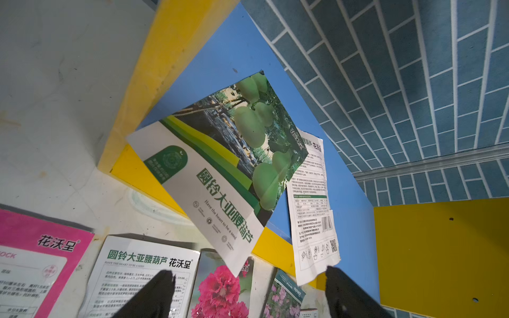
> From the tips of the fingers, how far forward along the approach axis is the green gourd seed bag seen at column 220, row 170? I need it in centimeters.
Approximately 5.9 cm.
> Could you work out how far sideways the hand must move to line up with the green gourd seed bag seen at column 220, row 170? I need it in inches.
It's 0.9 in left.
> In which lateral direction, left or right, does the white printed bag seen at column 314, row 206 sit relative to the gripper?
Confirmed: right.
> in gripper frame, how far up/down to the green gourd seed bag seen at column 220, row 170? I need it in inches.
Shift 1.0 in up.
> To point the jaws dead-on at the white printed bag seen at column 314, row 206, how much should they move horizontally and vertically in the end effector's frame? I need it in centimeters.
Move 8.6 cm right and 5.7 cm down.
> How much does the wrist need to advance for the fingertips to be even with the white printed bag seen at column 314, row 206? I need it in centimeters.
12.6 cm in the pointing direction.
